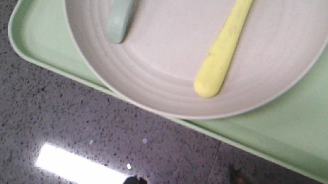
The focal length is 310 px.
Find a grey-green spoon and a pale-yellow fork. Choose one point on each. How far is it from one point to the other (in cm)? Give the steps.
Grey-green spoon: pixel (123, 7), depth ≈ 27.1 cm
Pale-yellow fork: pixel (233, 32), depth ≈ 26.8 cm
Offset in the image plane ≈ 9.7 cm
Depth offset = 27.1 − 26.8 = 0.3 cm
Total distance = √(offset in the image plane² + depth offset²) = √(9.7² + 0.3²) = 9.7 cm
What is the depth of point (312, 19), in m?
0.264
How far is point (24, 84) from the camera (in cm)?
28.4
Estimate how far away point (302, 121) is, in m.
0.261
